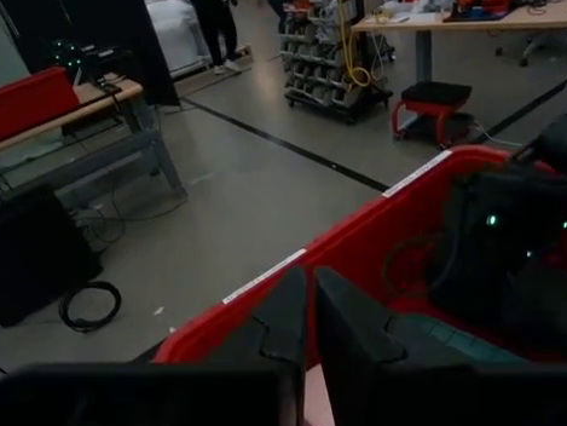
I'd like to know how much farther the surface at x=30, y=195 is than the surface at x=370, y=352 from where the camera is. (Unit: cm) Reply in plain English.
The difference in camera distance, the surface at x=30, y=195 minus the surface at x=370, y=352, is 205 cm.
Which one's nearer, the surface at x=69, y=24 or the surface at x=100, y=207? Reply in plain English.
When the surface at x=69, y=24 and the surface at x=100, y=207 are compared by distance to the camera, the closer is the surface at x=100, y=207.
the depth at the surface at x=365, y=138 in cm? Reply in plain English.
The camera depth at the surface at x=365, y=138 is 309 cm.
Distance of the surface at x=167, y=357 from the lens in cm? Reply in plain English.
In this image, the depth of the surface at x=167, y=357 is roughly 42 cm.
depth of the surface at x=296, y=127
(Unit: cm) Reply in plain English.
The camera is separated from the surface at x=296, y=127 by 349 cm.
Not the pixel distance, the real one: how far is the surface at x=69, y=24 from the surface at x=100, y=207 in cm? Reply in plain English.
From the surface at x=69, y=24 to the surface at x=100, y=207 it is 194 cm.
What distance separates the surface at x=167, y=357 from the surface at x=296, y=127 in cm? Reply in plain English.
The surface at x=167, y=357 and the surface at x=296, y=127 are 322 cm apart.
